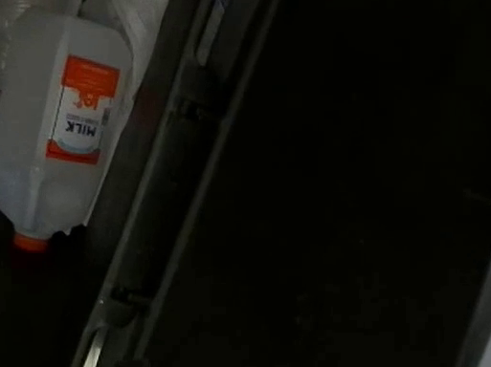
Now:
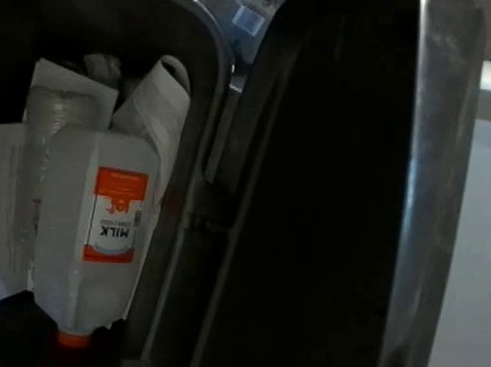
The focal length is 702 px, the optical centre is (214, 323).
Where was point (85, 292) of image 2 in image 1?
[46, 192]
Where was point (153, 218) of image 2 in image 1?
[123, 118]
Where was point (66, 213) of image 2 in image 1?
[30, 104]
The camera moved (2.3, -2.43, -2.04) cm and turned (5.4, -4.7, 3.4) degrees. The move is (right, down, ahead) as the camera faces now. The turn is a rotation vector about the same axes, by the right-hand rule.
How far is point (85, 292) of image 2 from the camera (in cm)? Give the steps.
Same point in image 1: (46, 192)
Lens distortion: small
Without the rotation = (46, 192) rotated by (-5.4, 4.7, -3.4) degrees = (102, 269)
Parallax in y = 269 − 292 = -23 px
Pixels from centre = 269 − 323 = -54 px
Depth = (focal length × move down − pixels from centre × move ahead) / parallax = (702 × (-2.43) − (-54) × (-2.04)) / (-23) = (-1705.86 − 110.16) / (-23) = -1816.02 / (-23) = 79.0 cm
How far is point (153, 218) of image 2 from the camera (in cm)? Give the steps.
Same point in image 1: (123, 118)
Lens distortion: small
Without the rotation = (123, 118) rotated by (-5.4, 4.7, -3.4) degrees = (173, 193)
Parallax in y = 193 − 218 = -25 px
Pixels from centre = 193 − 323 = -130 px
Depth = (focal length × move down − pixels from centre × move ahead) / parallax = (702 × (-2.43) − (-130) × (-2.04)) / (-25) = (-1705.86 − 265.2) / (-25) = -1971.06 / (-25) = 78.8 cm
